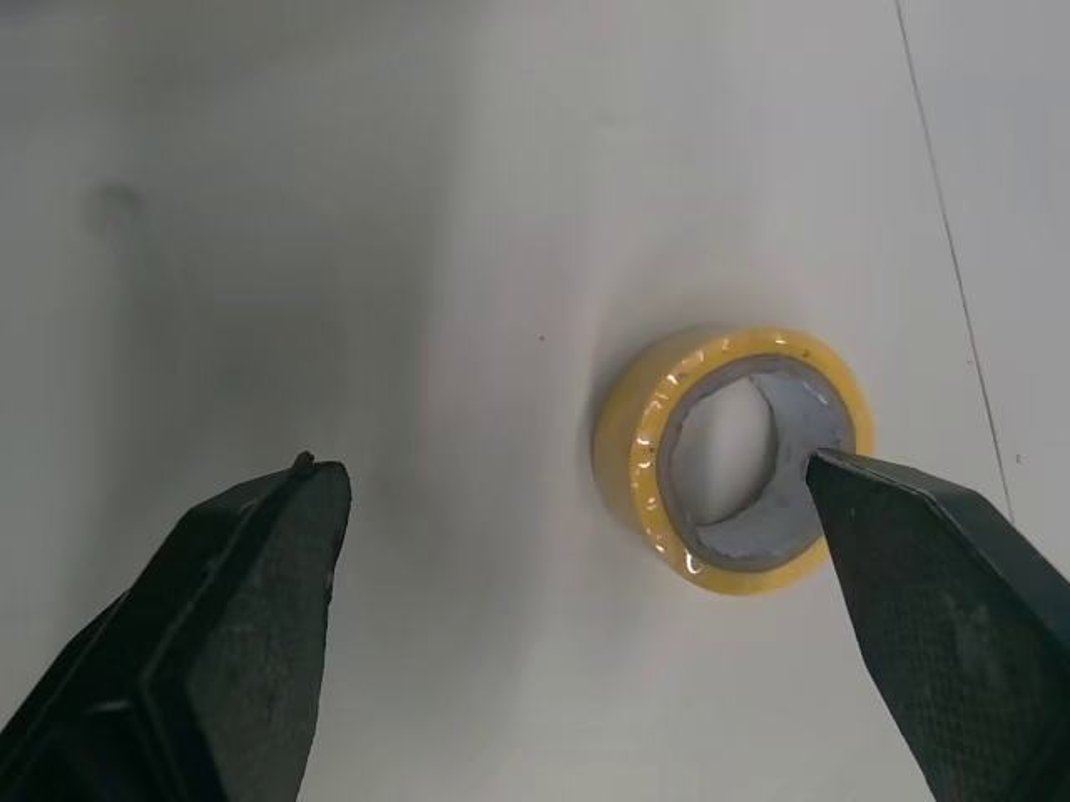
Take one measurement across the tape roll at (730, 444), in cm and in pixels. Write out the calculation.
Physical size: about 4.3 cm
Endpoints: (676, 570), (780, 329)
Size in pixels = sqrt((780 - 676)^2 + (570 - 329)^2) = 262 px
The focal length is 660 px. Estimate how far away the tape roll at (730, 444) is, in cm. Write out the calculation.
Depth = focal length * physical size / size in pixels = 660 * 4.3 / 262 = 10.8 cm
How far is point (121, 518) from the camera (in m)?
0.090
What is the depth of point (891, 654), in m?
0.077
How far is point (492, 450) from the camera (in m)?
0.106
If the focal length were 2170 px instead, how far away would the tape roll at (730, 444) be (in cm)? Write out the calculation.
Depth = focal length * physical size / size in pixels = 2170 * 4.3 / 262 = 35.6 cm
